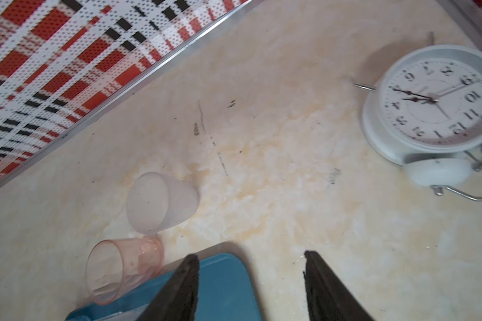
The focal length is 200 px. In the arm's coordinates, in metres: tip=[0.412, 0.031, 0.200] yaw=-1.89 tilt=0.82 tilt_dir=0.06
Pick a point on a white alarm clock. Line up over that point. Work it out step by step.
White alarm clock: pixel (437, 107)
Spot straight below the gripper: (302, 239)
Error right in the image ≈ 0.144 m
Error up in the image ≈ 0.122 m
Image right, in the arm's axes = (cos(yaw), sin(yaw)) = (cos(-1.89), sin(-1.89)) = (-0.314, -0.949)
Image up, in the arm's axes = (-sin(yaw), cos(yaw)) = (0.949, -0.314)
Move = error right · image right + error up · image up = 0.144 · (-0.314, -0.949) + 0.122 · (0.949, -0.314) = (0.071, -0.175) m
New position = tip + move = (0.412, 0.031) + (0.071, -0.175) = (0.483, -0.144) m
Distance to move = √(0.071² + (-0.175)²) = 0.189 m
Lined up to begin with (within 0.02 m)? 0.189 ≥ 0.02, so no
